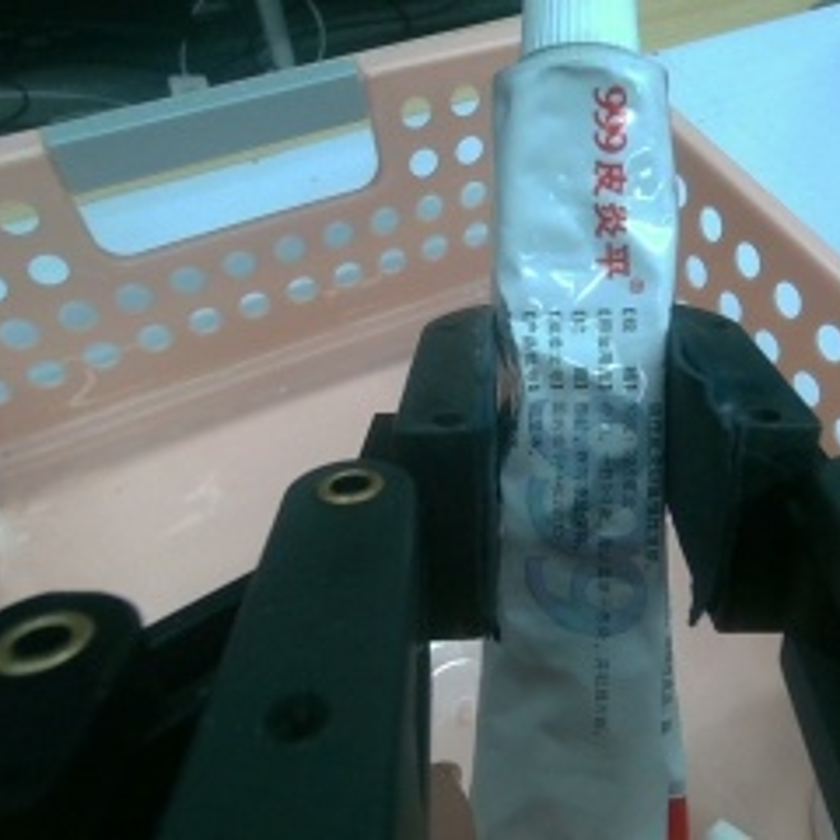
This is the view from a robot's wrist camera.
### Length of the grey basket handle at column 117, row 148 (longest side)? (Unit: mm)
77 mm

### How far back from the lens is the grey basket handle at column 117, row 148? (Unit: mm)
185 mm

